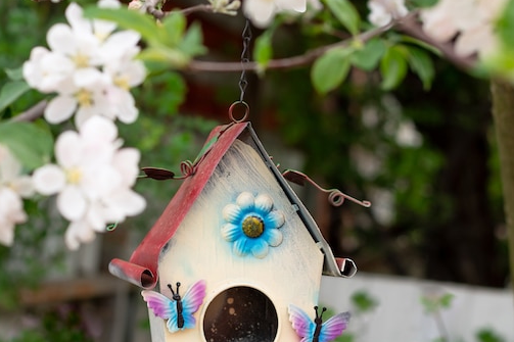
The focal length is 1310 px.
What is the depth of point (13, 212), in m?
0.646
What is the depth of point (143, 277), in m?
0.879
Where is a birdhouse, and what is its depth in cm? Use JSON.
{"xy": [235, 296], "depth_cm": 93.0}
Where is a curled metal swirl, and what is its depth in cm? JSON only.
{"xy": [330, 193], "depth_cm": 90.5}
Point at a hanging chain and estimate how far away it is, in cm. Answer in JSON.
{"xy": [242, 77], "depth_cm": 87.6}
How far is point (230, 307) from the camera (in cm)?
93.3
